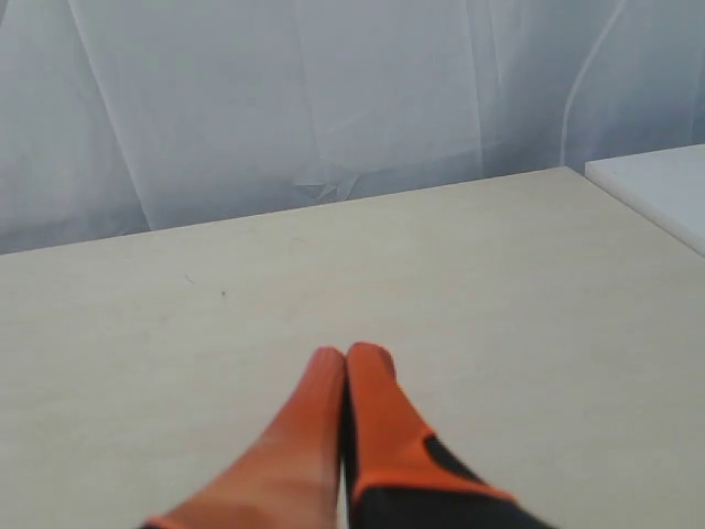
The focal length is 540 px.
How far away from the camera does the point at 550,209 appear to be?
23.96 inches

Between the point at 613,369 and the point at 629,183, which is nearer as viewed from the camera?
the point at 613,369

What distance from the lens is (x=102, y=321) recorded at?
52.0cm

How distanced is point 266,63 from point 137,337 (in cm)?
35.6

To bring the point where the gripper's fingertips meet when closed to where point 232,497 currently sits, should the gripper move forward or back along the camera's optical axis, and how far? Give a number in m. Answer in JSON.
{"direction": "back", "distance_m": 0.056}

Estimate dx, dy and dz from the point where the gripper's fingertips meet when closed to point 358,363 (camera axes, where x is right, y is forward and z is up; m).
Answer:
(0.002, -0.013, 0.008)

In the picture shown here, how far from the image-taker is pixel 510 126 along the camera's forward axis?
28.44 inches

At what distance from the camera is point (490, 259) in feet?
1.742

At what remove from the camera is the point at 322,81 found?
67.1 centimetres

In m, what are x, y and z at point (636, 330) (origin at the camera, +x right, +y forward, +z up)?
(0.217, 0.417, -0.066)

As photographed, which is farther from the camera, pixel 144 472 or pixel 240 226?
pixel 240 226

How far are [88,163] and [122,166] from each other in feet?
0.135

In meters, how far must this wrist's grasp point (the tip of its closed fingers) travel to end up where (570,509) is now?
0.240

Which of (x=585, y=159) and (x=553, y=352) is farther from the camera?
(x=585, y=159)

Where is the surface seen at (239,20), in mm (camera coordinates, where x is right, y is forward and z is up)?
(-128, 632, 257)

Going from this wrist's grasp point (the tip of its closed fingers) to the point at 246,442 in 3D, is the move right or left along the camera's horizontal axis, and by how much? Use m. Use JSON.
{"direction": "left", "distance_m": 0.069}

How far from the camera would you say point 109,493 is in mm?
336

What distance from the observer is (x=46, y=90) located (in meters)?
0.650

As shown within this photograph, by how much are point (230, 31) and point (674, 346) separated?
548 millimetres

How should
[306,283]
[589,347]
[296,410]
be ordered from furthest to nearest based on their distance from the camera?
1. [306,283]
2. [589,347]
3. [296,410]

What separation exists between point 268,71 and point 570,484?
540mm

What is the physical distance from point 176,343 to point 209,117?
0.321 metres

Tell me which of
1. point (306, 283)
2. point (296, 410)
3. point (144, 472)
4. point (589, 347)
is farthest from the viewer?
point (306, 283)

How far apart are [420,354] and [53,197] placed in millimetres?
546

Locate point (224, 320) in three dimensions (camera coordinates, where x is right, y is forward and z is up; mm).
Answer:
(-115, 496, -71)

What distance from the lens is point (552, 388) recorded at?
1.229ft

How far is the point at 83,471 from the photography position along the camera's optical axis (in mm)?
355
